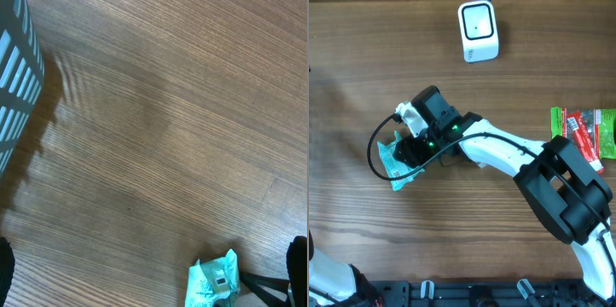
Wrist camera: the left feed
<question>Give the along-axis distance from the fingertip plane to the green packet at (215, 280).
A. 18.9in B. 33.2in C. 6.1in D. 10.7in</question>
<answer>C.</answer>
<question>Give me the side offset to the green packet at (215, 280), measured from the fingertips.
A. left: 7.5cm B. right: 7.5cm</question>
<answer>B.</answer>
